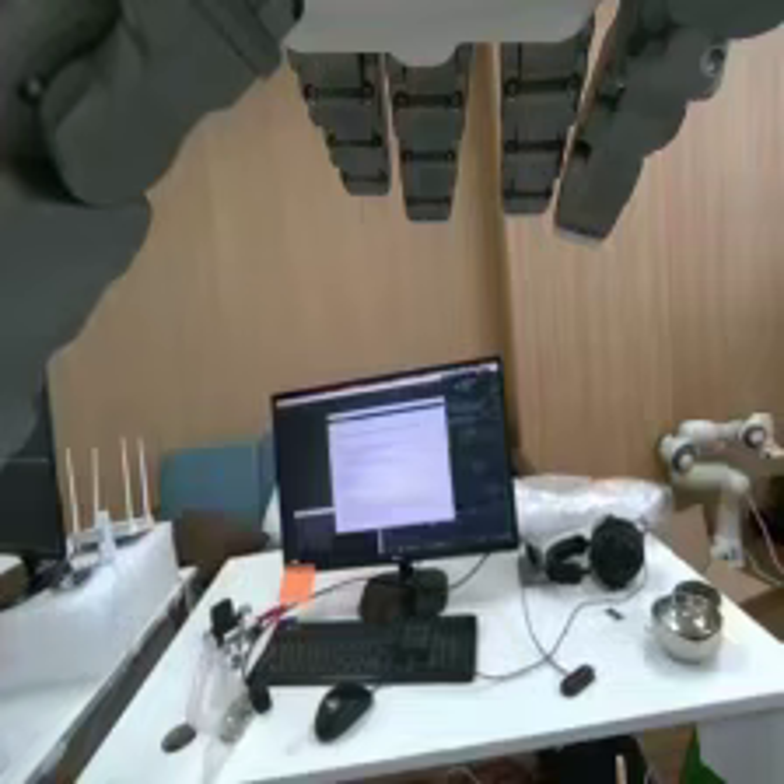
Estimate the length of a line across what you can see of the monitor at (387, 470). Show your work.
Physical size: about 53.7 cm
Edges: (277, 481), (507, 460)
Size in pixels = sqrt((507 - 277)^2 + (481 - 460)^2) = 231 px
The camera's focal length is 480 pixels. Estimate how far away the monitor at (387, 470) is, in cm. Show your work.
Distance from the camera = focal length * physical size / size in pixels = 480 * 53.7 / 231 = 111.6 cm
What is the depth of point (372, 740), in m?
0.77
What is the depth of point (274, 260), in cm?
278.7
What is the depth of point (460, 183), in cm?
276.5
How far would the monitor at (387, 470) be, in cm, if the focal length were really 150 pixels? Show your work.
Distance from the camera = focal length * physical size / size in pixels = 150 * 53.7 / 231 = 34.9 cm
